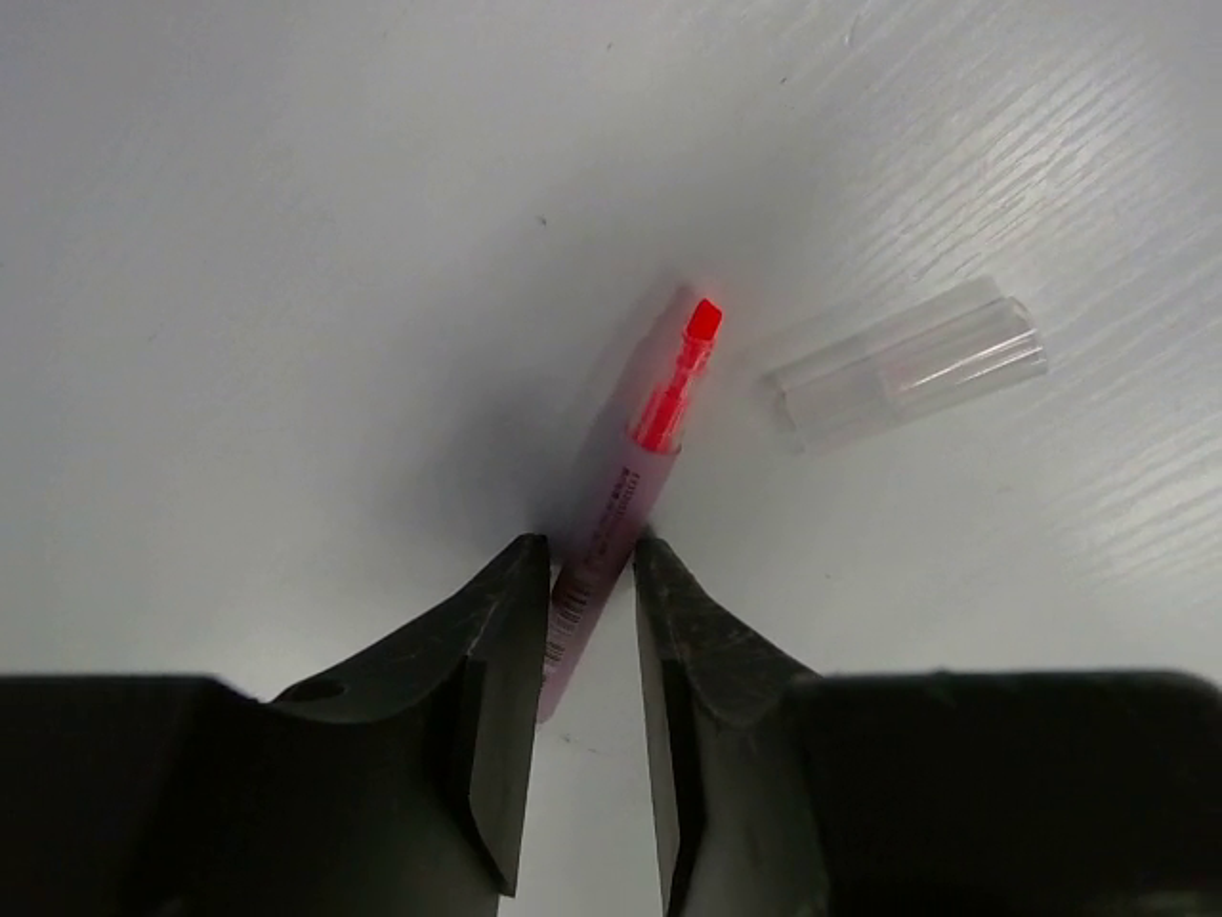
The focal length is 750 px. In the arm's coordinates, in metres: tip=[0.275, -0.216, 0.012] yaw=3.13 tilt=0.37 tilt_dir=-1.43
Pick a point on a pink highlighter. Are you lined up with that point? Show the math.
Pink highlighter: pixel (615, 501)
Spot straight below the gripper: (587, 550)
Error right in the picture ≈ 0.006 m
Error up in the picture ≈ 0.016 m
Picture right, in the arm's axes = (cos(yaw), sin(yaw)) = (cos(3.13), sin(3.13)) = (-1.000, 0.012)
Picture up, in the arm's axes = (-sin(yaw), cos(yaw)) = (-0.012, -1.000)
Move = error right * picture right + error up * picture up = 0.006 * (-1.000, 0.012) + 0.016 * (-0.012, -1.000) = (-0.006, -0.016) m
Goal = tip + move = (0.275, -0.216) + (-0.006, -0.016) = (0.269, -0.232) m
Distance to move = sqrt((-0.006)^2 + (-0.016)^2) = 0.017 m
Lined up (within 0.02 m)? 0.017 < 0.02, so yes
